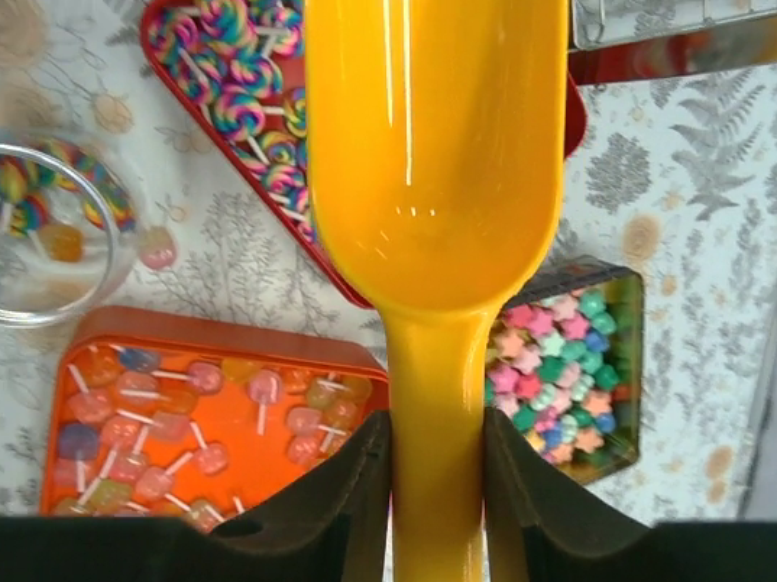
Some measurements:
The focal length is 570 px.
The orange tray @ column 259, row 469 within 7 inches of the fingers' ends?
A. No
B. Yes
A.
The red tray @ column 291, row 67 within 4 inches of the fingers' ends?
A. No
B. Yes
A.
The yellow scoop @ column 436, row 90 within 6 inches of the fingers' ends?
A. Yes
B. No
A.
